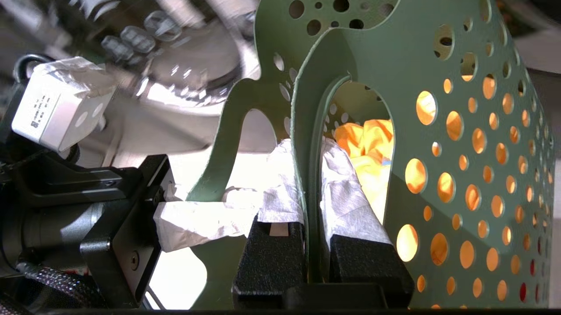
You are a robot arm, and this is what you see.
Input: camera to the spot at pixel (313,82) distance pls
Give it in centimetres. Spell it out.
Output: eleven centimetres
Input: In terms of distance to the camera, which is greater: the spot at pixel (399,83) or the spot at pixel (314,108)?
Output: the spot at pixel (399,83)
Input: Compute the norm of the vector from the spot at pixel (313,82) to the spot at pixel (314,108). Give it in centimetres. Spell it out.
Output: one centimetre
